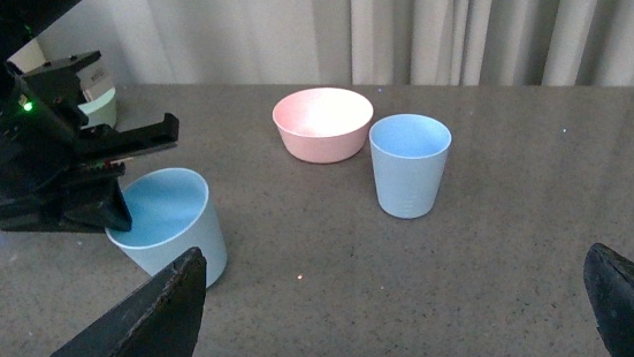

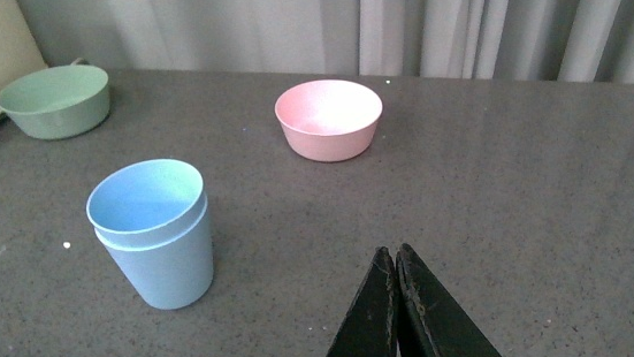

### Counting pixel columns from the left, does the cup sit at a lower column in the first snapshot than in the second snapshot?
No.

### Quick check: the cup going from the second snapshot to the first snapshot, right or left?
Right.

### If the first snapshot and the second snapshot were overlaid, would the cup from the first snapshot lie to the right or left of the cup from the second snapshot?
Right.

